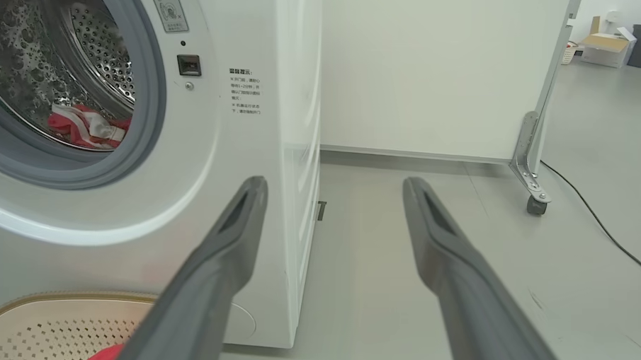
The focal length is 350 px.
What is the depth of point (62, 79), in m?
0.63
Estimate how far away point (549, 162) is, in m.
1.12
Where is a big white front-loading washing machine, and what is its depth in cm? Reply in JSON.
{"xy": [153, 27], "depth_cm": 31.6}
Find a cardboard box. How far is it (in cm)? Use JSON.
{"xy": [606, 47], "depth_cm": 231.6}
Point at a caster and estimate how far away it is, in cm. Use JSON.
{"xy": [537, 207], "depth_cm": 86.0}
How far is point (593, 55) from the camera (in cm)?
237.2
